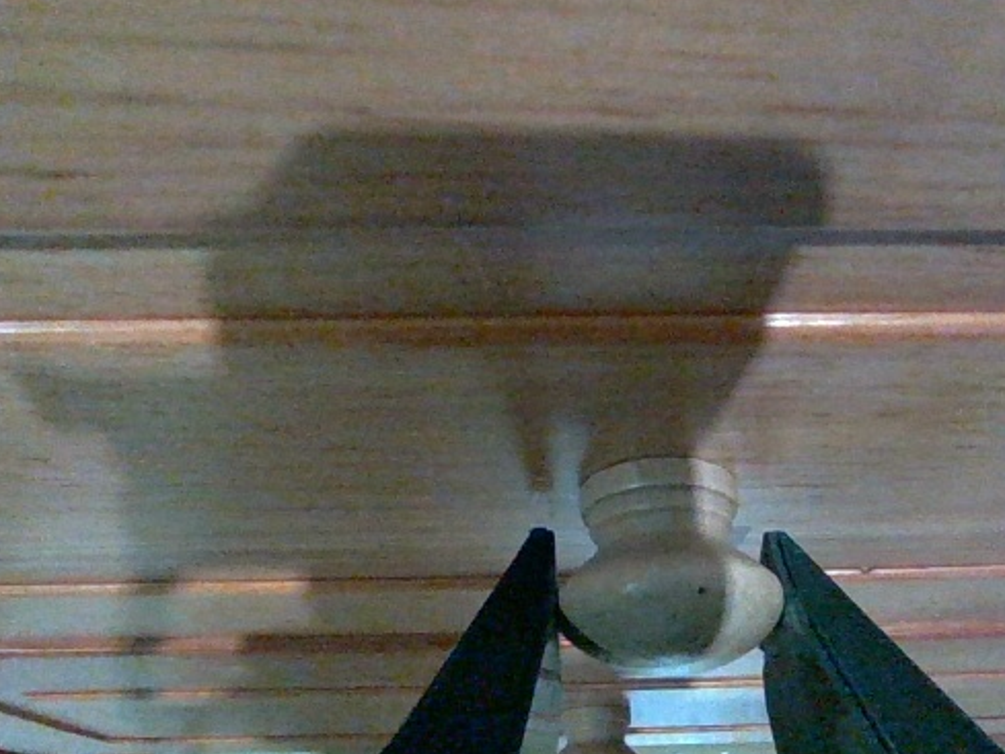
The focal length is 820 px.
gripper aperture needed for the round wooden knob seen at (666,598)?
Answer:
1.8 cm.
